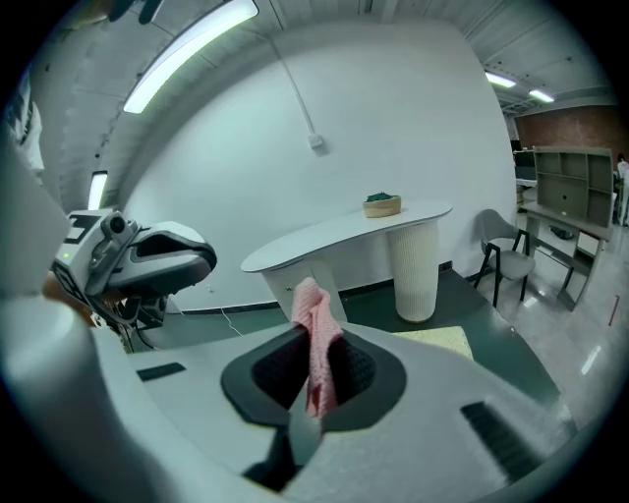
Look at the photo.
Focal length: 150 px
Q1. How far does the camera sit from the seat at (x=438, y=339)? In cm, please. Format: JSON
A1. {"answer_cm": 36.8}

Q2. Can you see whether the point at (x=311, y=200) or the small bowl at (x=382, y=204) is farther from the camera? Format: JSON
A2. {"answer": "point at (x=311, y=200)"}

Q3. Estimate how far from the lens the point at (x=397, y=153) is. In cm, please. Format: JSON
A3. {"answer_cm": 89.4}

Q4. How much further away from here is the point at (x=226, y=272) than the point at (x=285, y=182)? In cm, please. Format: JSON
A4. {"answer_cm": 41.4}

